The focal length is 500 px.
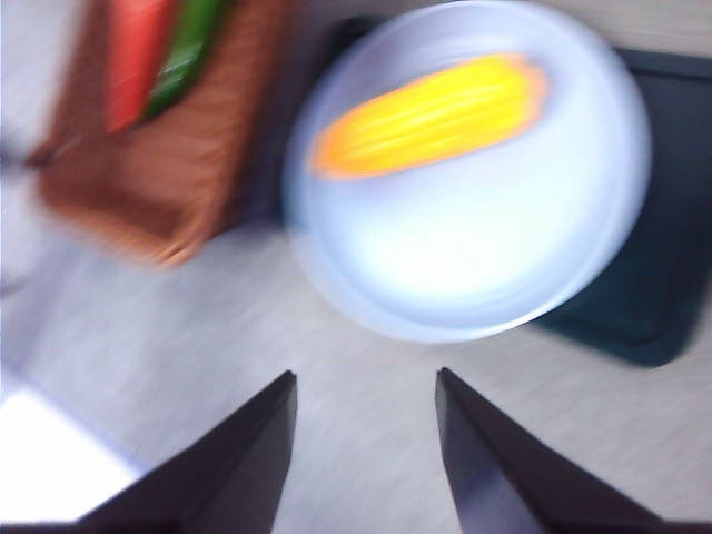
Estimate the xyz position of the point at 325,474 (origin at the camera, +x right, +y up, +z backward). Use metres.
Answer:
(-0.026, -0.137, -0.329)

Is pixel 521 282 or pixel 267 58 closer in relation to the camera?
pixel 521 282

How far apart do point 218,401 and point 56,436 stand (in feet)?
0.61

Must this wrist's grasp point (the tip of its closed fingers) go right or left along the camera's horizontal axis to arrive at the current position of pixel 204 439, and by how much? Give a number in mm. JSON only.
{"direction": "left", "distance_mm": 29}

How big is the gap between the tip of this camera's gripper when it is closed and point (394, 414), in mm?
202

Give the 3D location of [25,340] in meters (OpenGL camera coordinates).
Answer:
(-0.326, -0.073, -0.483)

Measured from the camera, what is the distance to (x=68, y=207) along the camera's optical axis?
400mm

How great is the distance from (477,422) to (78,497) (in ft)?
1.50

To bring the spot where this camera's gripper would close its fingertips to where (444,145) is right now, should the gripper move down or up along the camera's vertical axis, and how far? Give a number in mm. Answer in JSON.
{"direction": "up", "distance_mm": 98}

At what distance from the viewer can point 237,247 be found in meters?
0.39

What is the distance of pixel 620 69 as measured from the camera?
278mm

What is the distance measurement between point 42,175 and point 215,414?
0.24 meters

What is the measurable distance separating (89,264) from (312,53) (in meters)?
0.27

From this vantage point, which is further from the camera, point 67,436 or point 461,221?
point 67,436

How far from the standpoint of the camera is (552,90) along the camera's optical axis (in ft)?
0.94

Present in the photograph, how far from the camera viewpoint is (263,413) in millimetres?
97

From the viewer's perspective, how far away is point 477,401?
10.2 cm

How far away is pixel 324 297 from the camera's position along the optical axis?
1.138 feet

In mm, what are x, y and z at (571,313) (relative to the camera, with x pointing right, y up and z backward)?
(113, -26, -275)

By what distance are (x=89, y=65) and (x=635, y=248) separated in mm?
419

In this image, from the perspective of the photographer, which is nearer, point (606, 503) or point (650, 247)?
point (606, 503)

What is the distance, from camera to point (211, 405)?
37.7 centimetres

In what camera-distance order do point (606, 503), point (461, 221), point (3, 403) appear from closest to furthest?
point (606, 503) < point (461, 221) < point (3, 403)

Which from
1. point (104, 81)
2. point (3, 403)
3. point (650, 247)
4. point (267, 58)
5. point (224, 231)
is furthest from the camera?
point (3, 403)

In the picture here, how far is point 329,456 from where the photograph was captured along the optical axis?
329 mm

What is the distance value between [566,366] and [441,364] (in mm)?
71

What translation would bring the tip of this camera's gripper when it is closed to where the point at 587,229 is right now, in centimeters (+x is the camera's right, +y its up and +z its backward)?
(11.5, 4.8, -13.8)
